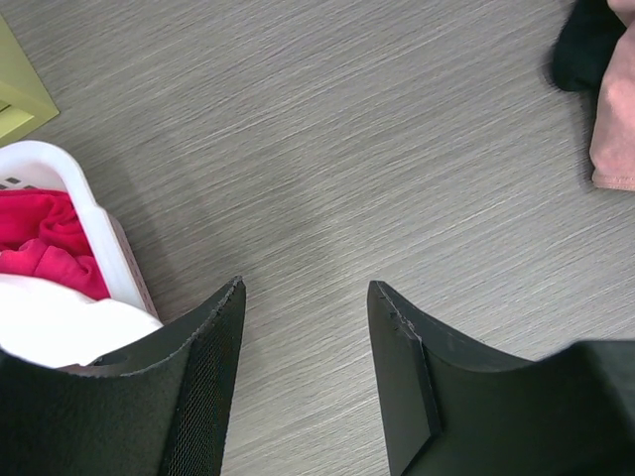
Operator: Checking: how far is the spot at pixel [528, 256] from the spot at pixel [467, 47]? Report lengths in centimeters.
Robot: 19.2
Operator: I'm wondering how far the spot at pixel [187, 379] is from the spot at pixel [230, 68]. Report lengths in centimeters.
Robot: 33.5
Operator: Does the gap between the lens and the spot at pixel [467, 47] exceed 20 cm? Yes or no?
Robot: Yes
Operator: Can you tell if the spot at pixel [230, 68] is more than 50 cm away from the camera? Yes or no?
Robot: No
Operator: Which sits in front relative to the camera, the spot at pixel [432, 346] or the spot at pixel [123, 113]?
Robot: spot at pixel [432, 346]
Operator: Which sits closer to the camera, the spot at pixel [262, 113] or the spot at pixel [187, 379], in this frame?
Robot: spot at pixel [187, 379]
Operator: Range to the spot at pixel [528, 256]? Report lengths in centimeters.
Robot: 33.2
